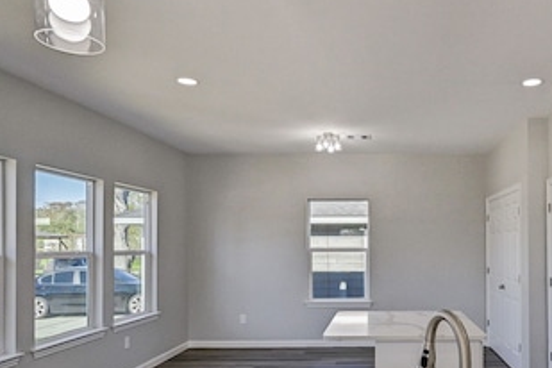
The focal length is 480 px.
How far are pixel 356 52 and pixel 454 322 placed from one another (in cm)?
235

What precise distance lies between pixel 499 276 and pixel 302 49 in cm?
361

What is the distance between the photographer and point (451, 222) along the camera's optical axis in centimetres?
589

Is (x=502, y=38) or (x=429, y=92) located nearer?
(x=502, y=38)

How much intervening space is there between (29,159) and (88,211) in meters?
0.95

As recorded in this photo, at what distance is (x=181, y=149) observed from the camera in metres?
6.44

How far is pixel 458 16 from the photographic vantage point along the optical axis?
243cm

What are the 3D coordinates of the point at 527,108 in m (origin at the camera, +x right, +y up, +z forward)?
(2.18, 0.67, 3.84)

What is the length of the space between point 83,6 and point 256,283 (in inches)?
212

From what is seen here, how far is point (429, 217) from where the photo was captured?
19.6ft

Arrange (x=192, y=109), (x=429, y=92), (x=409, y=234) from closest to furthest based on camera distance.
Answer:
1. (x=429, y=92)
2. (x=192, y=109)
3. (x=409, y=234)

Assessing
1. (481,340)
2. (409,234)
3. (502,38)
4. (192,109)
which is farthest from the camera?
(409,234)

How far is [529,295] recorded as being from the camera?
393 centimetres

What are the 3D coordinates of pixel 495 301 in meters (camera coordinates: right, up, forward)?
(2.61, -1.39, 5.13)

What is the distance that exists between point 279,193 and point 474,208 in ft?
8.42

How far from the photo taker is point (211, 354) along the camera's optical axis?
6.00 m

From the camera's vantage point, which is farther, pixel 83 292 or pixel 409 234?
pixel 409 234

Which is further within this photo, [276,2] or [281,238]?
[281,238]

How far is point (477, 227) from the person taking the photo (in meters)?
5.78

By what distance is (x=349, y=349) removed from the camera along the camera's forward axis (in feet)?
18.9

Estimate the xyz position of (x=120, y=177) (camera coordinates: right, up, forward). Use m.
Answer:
(-1.44, 0.01, 5.27)

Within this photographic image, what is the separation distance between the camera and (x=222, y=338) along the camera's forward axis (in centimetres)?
638

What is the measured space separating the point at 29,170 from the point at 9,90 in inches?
22.0
